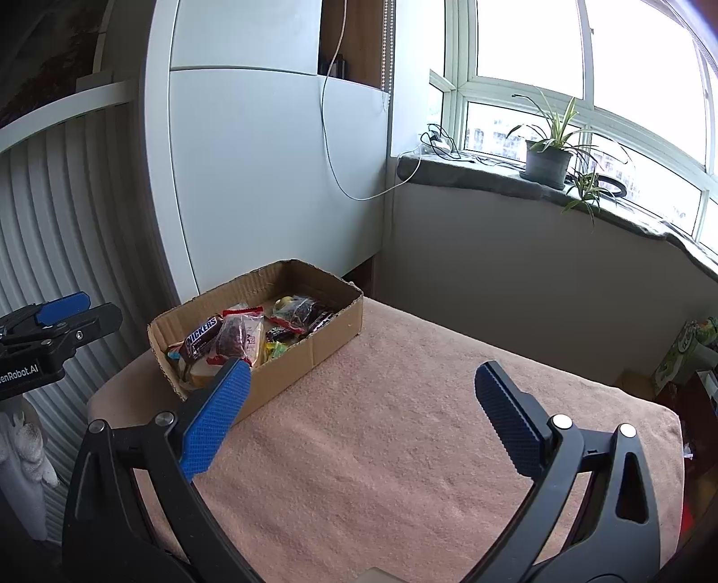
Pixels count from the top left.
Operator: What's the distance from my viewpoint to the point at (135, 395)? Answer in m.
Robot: It's about 0.24 meters away.
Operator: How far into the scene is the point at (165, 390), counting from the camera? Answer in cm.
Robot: Around 26 centimeters.
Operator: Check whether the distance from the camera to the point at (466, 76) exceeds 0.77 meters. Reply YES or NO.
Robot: YES
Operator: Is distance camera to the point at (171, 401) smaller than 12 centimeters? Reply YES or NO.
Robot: NO
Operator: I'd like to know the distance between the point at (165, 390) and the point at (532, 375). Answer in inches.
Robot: Around 19 inches, point to point.
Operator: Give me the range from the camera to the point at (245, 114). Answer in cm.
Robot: It's 36 centimeters away.
